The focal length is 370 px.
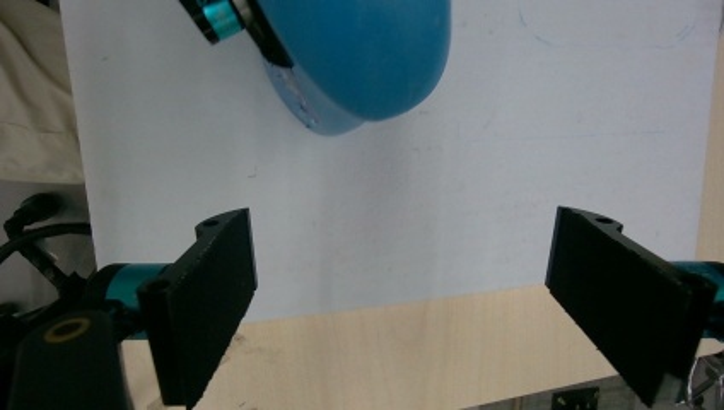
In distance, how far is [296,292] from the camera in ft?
0.86

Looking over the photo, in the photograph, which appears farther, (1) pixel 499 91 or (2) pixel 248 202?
(1) pixel 499 91

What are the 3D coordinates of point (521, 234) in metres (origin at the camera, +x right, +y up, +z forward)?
(0.130, -0.025, 0.301)

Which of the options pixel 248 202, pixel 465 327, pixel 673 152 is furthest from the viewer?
pixel 673 152

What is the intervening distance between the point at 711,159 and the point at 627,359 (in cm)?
38.7

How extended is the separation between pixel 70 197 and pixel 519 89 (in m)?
0.85

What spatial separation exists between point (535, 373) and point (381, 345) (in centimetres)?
15.1

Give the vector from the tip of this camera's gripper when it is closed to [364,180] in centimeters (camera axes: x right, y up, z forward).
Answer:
(-0.7, 2.4, 15.2)

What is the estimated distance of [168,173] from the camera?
23.3 cm

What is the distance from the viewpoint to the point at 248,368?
0.27 metres

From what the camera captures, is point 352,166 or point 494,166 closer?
point 352,166

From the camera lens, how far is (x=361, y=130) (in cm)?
25.9

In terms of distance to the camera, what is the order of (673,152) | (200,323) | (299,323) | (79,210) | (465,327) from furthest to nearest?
(79,210), (673,152), (465,327), (299,323), (200,323)

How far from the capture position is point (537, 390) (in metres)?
0.33

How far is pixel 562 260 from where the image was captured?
3.80 inches

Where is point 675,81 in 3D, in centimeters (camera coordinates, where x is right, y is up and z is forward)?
(27.3, 10.7, 32.1)

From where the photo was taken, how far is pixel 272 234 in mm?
253

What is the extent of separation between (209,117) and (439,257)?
191 millimetres

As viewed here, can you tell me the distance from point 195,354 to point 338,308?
0.21 meters

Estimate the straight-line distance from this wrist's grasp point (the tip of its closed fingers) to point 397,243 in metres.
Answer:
0.17

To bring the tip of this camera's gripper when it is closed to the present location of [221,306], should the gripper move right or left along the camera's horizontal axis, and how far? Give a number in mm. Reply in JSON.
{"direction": "left", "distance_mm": 39}

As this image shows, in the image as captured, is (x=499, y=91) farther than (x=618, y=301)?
Yes

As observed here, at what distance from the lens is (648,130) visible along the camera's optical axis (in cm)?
32.0

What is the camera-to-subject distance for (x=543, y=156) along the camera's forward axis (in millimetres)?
297

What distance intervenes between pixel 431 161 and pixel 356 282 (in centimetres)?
10.5

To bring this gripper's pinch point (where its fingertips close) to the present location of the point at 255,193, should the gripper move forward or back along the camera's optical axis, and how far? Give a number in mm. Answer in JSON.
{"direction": "forward", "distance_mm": 135}

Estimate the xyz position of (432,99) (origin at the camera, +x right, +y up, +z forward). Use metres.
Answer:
(0.052, 0.076, 0.269)
